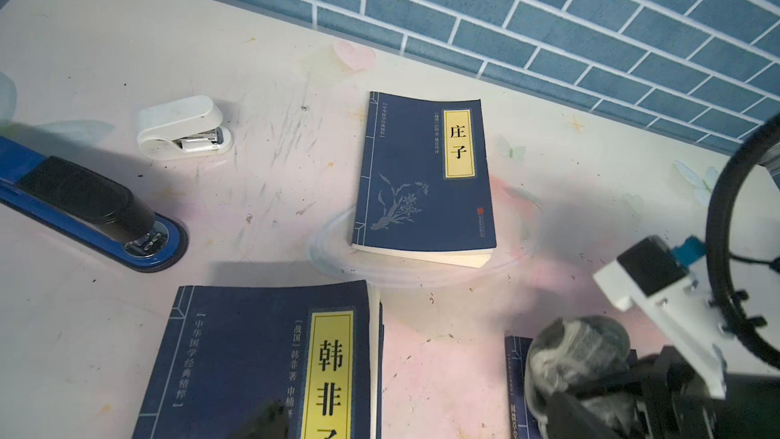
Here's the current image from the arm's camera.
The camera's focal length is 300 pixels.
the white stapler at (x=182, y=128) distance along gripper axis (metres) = 0.19
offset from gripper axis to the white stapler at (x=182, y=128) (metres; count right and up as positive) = (-0.19, +0.05)
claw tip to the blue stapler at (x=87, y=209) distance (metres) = 0.22
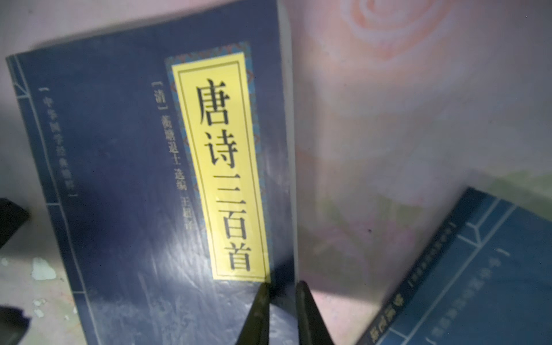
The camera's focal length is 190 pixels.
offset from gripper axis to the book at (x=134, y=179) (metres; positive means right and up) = (-0.07, +0.05)
